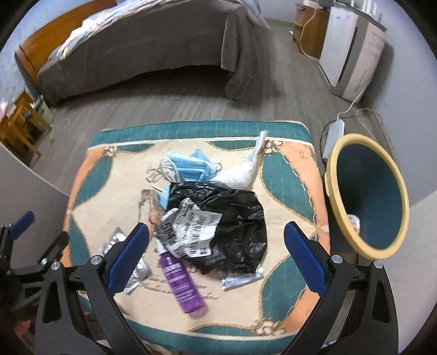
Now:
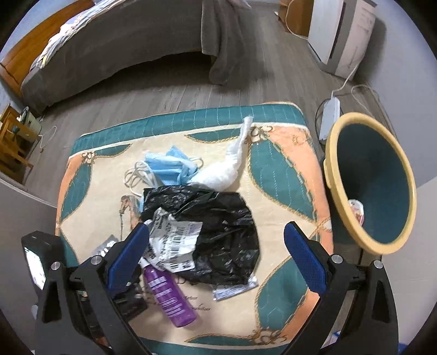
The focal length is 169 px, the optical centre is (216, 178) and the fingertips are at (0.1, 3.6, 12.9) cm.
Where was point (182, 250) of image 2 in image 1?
[202, 237]
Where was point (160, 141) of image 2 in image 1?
[184, 144]
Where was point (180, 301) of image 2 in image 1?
[191, 288]
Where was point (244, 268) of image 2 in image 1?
[253, 259]
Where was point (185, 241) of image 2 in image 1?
[205, 229]
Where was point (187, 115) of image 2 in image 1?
[209, 124]
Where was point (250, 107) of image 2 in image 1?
[265, 123]
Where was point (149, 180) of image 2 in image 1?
[172, 177]
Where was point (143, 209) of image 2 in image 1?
[168, 199]
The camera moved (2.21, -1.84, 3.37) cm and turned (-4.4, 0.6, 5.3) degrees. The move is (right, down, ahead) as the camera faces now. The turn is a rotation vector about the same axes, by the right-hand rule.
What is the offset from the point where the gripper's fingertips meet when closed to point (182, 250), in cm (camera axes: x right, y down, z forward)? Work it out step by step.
In image 1: (202, 237)
Lens distortion: too large to triangulate
Estimated depth ≈ 15.7 cm
Right of the camera ≈ -3.4 cm
Down from the camera ≈ 7.3 cm
From the fingertips = (right, down, depth) - fingertips = (-3.4, 7.3, 15.7) - (0.1, 3.6, 12.9) = (-3.5, 3.7, 2.8) cm
Between the fingers? no
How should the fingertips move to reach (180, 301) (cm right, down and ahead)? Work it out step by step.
In image 1: (191, 288)
Lens distortion: too large to triangulate
Estimated depth ≈ 15.7 cm
Right of the camera ≈ -4.3 cm
Down from the camera ≈ 14.5 cm
From the fingertips = (right, down, depth) - fingertips = (-4.3, 14.5, 15.7) - (0.1, 3.6, 12.9) = (-4.4, 10.9, 2.8) cm
Between the fingers? no
